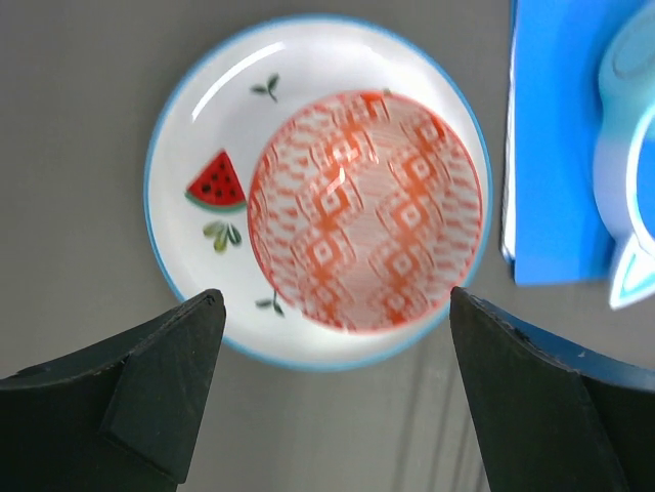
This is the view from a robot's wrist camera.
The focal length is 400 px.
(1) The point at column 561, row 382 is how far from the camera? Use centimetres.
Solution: 7.4 cm.
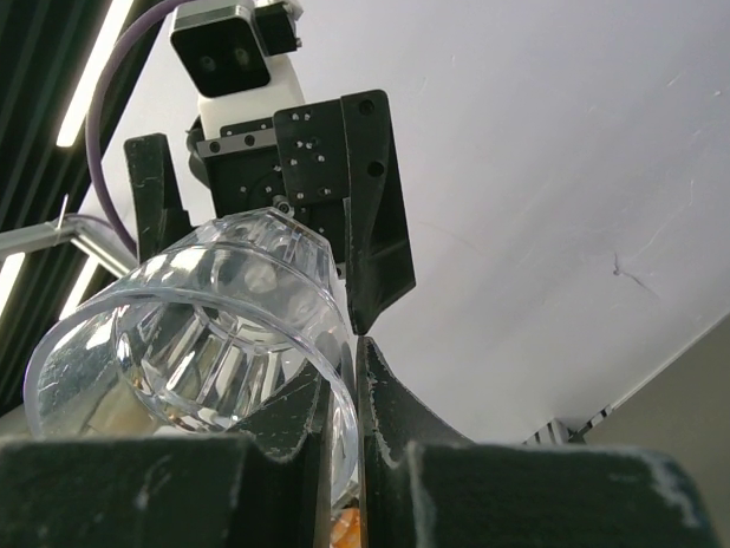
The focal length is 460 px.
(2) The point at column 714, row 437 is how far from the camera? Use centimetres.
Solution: 51.4 cm.
